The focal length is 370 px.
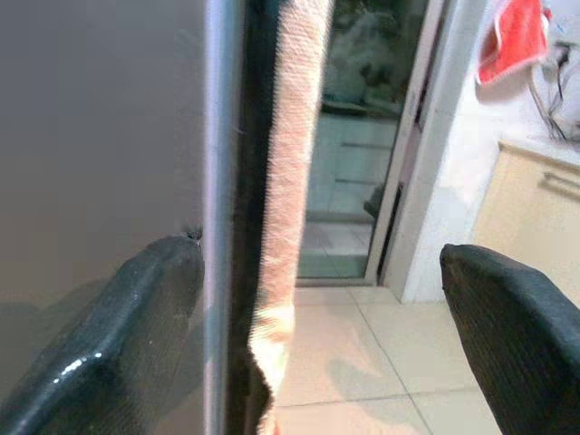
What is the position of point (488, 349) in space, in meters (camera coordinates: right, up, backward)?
(0.042, -0.028, -0.077)

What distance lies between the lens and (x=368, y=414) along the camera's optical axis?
1028 mm

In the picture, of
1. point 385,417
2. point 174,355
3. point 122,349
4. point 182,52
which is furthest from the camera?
point 385,417

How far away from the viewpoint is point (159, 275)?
7.5cm

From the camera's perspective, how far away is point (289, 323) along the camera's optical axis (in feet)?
0.544

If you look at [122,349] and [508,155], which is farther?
[508,155]

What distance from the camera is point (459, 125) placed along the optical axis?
1.218 metres

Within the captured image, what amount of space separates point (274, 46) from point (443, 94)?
129.7 centimetres

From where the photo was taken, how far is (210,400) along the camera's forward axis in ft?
0.574

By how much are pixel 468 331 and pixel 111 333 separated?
0.076 metres

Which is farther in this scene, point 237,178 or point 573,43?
point 573,43

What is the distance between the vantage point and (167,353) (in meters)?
0.077

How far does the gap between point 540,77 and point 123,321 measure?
1.486 m

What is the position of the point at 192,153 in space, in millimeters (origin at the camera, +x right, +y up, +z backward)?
(-32, 21, -121)

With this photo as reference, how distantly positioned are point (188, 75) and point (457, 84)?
128.1 cm

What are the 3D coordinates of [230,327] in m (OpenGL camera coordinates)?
(-0.025, -0.047, -0.158)

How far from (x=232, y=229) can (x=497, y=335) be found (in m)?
0.100

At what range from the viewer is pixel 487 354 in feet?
0.254

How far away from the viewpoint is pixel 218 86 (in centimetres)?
11.8

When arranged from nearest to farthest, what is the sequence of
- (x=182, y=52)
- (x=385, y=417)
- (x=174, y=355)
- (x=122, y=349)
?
(x=122, y=349) < (x=174, y=355) < (x=182, y=52) < (x=385, y=417)

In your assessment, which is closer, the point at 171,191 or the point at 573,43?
the point at 171,191

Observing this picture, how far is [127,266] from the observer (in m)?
0.076

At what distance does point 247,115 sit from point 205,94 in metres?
0.015
